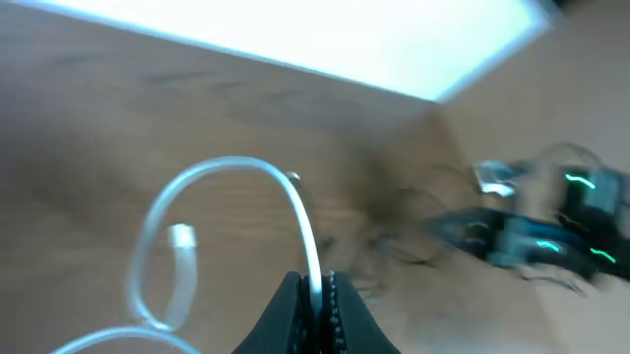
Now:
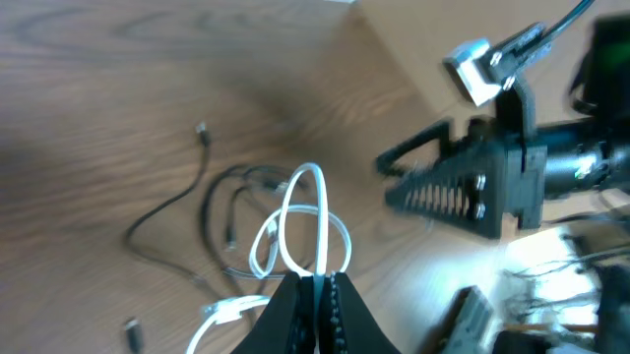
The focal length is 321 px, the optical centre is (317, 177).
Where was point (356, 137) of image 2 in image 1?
[425, 219]
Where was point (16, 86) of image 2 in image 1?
[210, 129]
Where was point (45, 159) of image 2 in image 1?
[217, 184]
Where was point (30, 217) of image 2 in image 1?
[202, 223]
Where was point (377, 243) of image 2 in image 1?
[433, 319]
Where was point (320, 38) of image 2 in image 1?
[405, 130]
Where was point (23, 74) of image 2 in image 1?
[214, 122]
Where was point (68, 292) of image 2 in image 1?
[215, 285]
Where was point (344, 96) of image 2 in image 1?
[418, 182]
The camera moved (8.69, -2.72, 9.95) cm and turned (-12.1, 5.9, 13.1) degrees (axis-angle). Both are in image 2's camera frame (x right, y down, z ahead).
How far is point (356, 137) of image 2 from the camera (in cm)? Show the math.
Match in image 1: (425, 219)
Lens distortion: small
Corrected for the turn = (425, 219) rotated by (12.1, -5.9, -13.1) degrees = (389, 130)
Parallax in x = 389 - 356 = 33 px
Pixels from centre = 389 - 317 = 72 px
Depth = (focal length * move right - pixels from centre * move ahead) / parallax = (321 * 8.69 - 72 * 9.95) / 33 = (2789.49 - 716.4) / 33 = 2073.09 / 33 = 62.8 cm
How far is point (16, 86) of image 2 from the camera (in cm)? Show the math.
Match in image 1: (210, 129)
Lens distortion: small
Corrected for the turn = (210, 129) rotated by (12.1, -5.9, -13.1) degrees = (148, 86)
Parallax in x = 148 - 16 = 132 px
Pixels from centre = 148 - 317 = -169 px
Depth = (focal length * move right - pixels from centre * move ahead) / parallax = (321 * 8.69 - (-169) * 9.95) / 132 = (2789.49 - (-1681.55)) / 132 = 4471.04 / 132 = 33.9 cm
